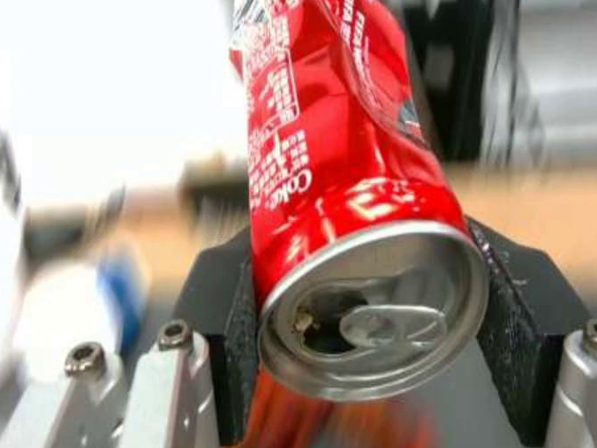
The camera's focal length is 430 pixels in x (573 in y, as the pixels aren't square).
Input: Between pixel [131, 315] and pixel [487, 406], which is nearer the lens?
[A] pixel [131, 315]
[B] pixel [487, 406]
Output: B
Input: Please tell me the depth of pixel [464, 394] as seen from the camera.
[A] 72.2 cm
[B] 19.6 cm
[C] 46.7 cm
[D] 30.2 cm
Output: D
Input: Compare pixel [68, 305] with pixel [274, 413]: which one is closer to the camera?
[A] pixel [274, 413]
[B] pixel [68, 305]
Output: A
Input: Distance from camera to pixel [437, 430]: does it exceed 40 cm?
[A] No
[B] Yes
Output: A
Input: How far away does pixel [289, 436] sit from the point where this was shot?
[A] 30.3 cm
[B] 18.1 cm
[C] 10.8 cm
Output: A
